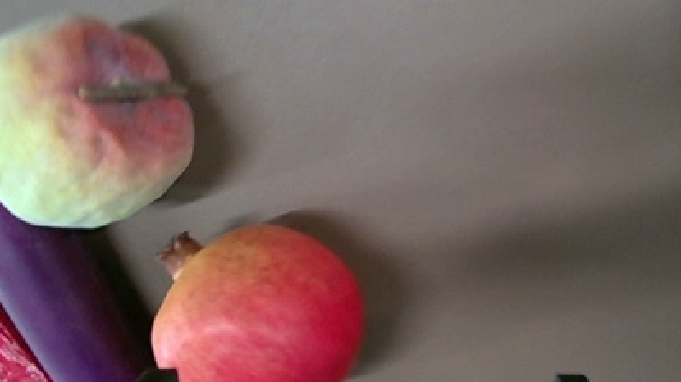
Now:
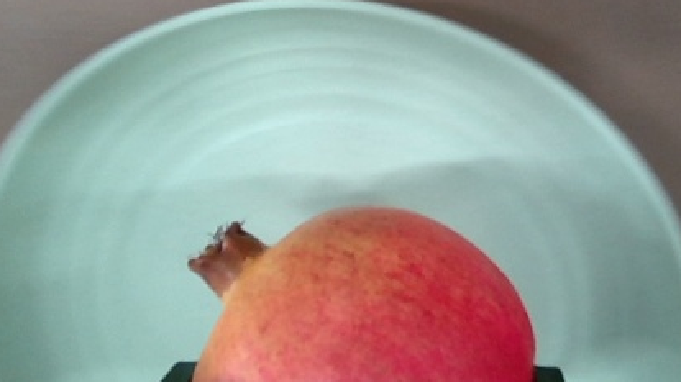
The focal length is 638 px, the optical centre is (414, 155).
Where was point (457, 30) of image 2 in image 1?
out of view
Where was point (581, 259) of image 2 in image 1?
out of view
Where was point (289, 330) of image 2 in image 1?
moved
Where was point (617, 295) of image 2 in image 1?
out of view
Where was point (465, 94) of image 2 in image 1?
out of view
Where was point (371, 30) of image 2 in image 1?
out of view
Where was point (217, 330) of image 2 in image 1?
moved
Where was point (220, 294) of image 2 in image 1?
moved
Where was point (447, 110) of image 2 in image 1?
out of view
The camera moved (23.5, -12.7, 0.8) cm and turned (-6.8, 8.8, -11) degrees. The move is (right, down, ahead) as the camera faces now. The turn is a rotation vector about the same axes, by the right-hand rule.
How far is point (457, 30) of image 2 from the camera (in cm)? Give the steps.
In image 1: out of view, so can't triangulate
Depth by eye ≈ 16.7 cm
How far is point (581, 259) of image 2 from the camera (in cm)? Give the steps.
In image 1: out of view, so can't triangulate
Depth by eye ≈ 20.4 cm
